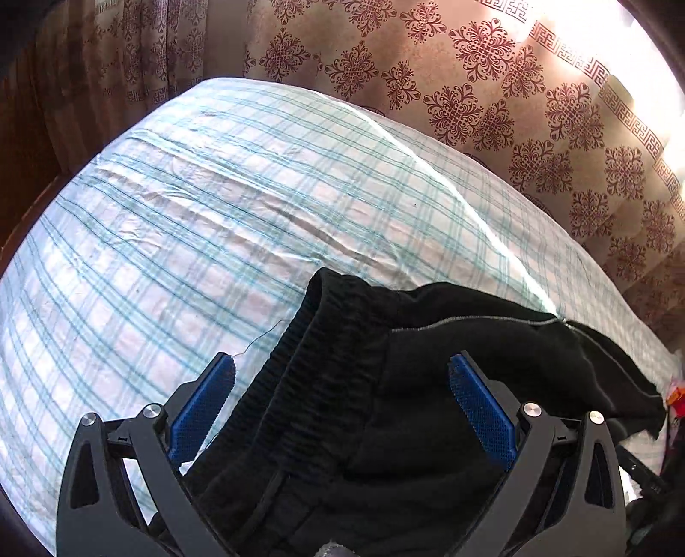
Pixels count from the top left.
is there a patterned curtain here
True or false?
true
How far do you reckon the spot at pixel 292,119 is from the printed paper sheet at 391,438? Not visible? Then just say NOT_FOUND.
NOT_FOUND
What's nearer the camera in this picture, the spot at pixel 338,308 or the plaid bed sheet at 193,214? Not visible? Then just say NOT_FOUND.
the spot at pixel 338,308
